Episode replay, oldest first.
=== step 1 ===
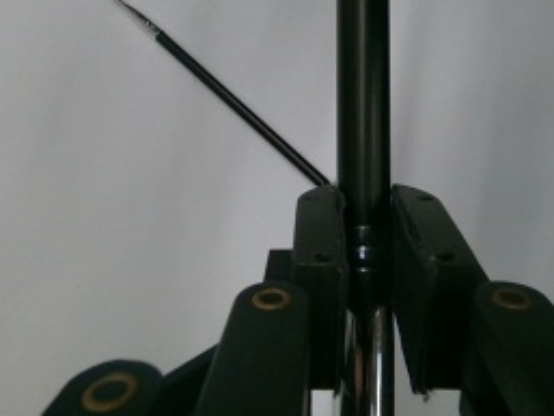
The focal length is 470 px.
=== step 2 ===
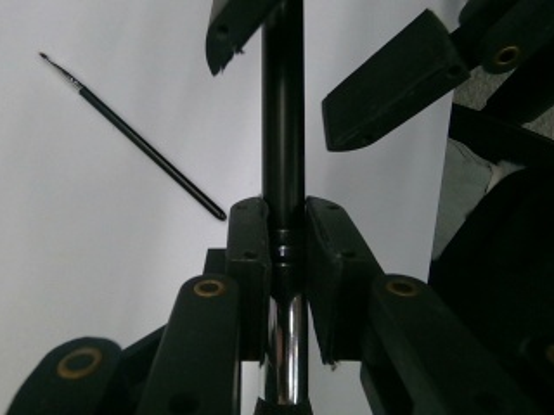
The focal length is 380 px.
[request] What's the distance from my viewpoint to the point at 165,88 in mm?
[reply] 221
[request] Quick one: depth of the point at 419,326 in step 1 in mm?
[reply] 76
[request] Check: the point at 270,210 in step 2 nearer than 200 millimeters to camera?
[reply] yes
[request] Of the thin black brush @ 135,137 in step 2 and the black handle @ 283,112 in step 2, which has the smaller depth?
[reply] black handle
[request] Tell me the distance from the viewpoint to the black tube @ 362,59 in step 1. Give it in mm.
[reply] 86
